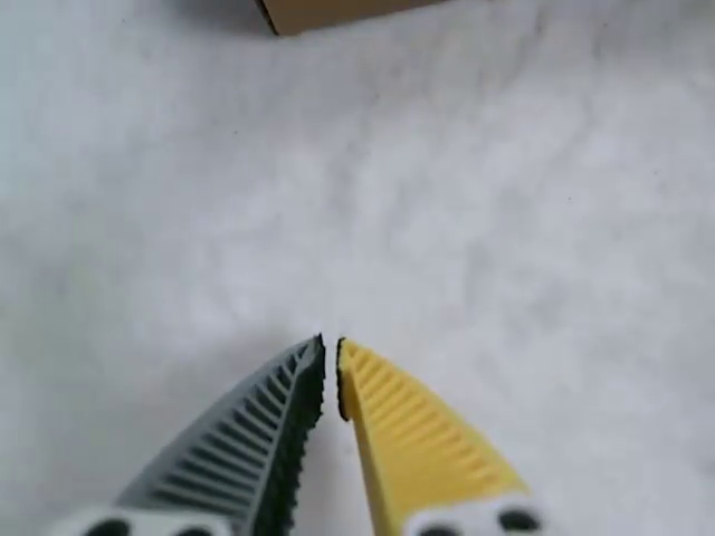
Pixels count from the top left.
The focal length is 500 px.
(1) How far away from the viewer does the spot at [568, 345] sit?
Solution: It's 132mm away.
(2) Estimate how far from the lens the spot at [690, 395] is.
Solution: I'd say 127mm.
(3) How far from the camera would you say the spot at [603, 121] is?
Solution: Around 141mm.
